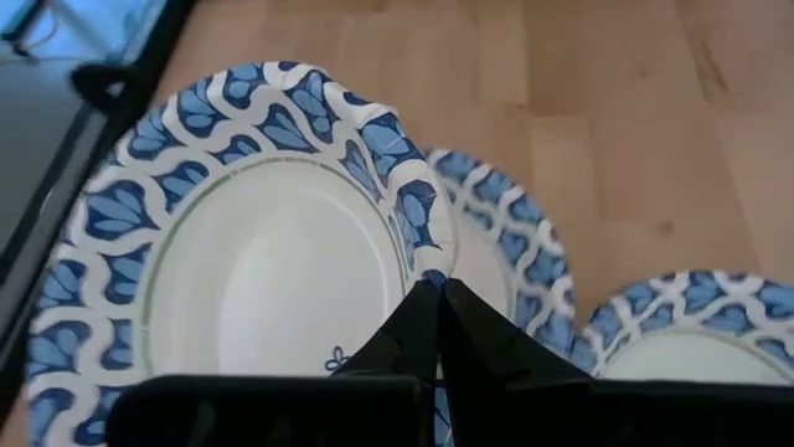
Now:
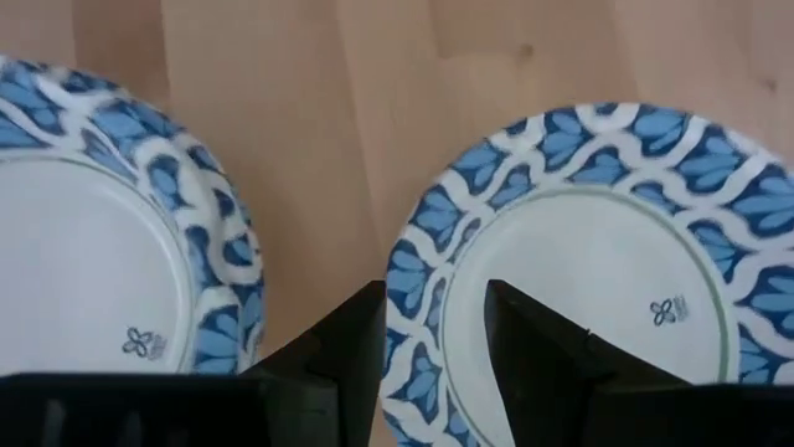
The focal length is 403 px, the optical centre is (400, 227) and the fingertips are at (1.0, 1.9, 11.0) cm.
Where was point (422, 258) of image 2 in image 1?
[594, 348]
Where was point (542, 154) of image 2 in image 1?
[685, 299]
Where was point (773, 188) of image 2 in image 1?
out of view
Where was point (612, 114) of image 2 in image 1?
[742, 282]
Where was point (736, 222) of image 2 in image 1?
out of view
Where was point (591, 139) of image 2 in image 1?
[724, 296]
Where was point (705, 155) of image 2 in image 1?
out of view
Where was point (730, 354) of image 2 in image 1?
out of view
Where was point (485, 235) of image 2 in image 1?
[630, 350]
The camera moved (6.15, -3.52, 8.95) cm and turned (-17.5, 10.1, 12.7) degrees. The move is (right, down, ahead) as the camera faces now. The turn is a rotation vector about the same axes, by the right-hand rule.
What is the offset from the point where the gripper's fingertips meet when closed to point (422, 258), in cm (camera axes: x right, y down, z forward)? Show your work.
Match in image 1: (594, 348)
Lens distortion: small
Corrected for the turn = (594, 348) rotated by (17.5, -10.1, -12.7) degrees = (515, 185)
Shift in x = 515 - 422 = 93 px
Pixels from centre = 515 - 400 = 115 px
Depth = (focal length * move right - pixels from centre * move ahead) / shift = (403 * 6.15 - 115 * 8.95) / 93 = (2478.45 - 1029.25) / 93 = 1449.2 / 93 = 15.6 cm
Right of the camera = (x - centre x) * depth / focal length = (422 - 400) * 15.6 / 403 = 0.9 cm
Down from the camera = (y - centre y) * depth / focal length = (258 - 227) * 15.6 / 403 = 1.2 cm
Offset = (right, down, depth) - fingertips = (0.9, 1.2, 15.6) - (1.0, 1.9, 11.0) = (-0.1, -0.7, 4.6) cm
Between the fingers? no
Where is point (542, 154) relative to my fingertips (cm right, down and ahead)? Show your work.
Match in image 1: (685, 299)
Lens distortion: too large to triangulate
Estimated depth ≈ 16.1 cm
Right of the camera = (x - centre x) * depth / focal length = (542 - 400) * 16.1 / 403 = 5.7 cm
Down from the camera = (y - centre y) * depth / focal length = (154 - 227) * 16.1 / 403 = -2.9 cm
Offset = (right, down, depth) - fingertips = (5.7, -2.9, 16.1) - (1.0, 1.9, 11.0) = (4.7, -4.8, 5.1) cm
Between the fingers? no
